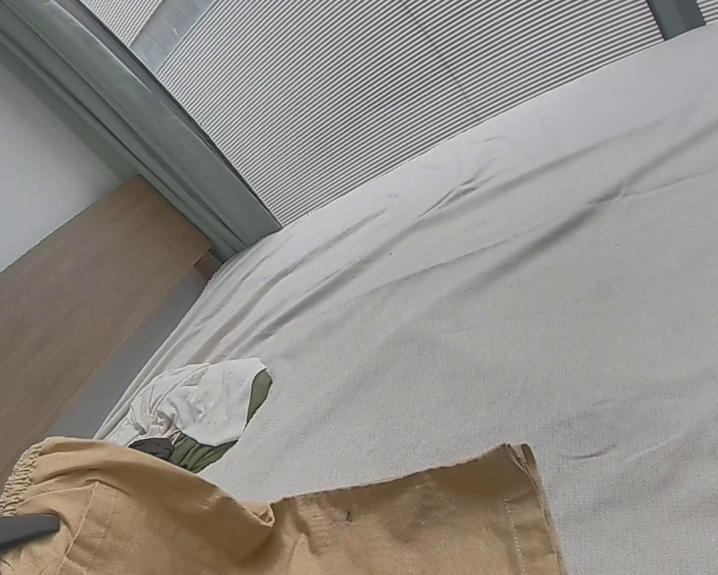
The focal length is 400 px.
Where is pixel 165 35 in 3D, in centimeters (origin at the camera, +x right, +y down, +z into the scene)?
(-56.5, -88.2, 117.5)

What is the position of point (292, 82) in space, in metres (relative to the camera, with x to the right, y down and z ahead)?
(-0.170, -0.634, 1.209)

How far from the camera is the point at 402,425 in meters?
0.350

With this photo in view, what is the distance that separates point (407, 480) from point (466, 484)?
41 millimetres

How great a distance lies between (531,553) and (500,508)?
0.035 m

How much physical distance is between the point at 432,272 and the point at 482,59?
32.78 inches

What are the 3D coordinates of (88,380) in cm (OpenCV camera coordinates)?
(-70.5, 22.4, 87.5)

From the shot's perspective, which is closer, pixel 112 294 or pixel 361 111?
pixel 112 294

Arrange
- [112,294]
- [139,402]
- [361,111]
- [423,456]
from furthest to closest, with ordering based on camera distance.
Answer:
[361,111] > [112,294] > [139,402] > [423,456]

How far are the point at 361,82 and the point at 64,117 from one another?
102.9 cm

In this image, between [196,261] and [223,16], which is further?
[196,261]

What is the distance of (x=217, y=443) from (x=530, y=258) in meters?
0.434

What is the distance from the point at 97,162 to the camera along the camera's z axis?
1255 millimetres

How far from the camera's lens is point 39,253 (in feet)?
2.987

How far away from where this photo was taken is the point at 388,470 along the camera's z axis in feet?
1.030

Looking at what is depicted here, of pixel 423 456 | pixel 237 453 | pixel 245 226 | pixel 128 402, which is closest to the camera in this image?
pixel 423 456

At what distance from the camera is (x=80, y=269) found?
995mm

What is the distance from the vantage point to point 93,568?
178mm

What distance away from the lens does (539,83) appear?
1058 mm

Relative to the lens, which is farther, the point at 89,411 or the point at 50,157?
the point at 50,157

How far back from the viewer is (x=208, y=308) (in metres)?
1.072

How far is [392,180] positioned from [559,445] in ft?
2.839

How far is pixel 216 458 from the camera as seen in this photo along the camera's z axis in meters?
0.462
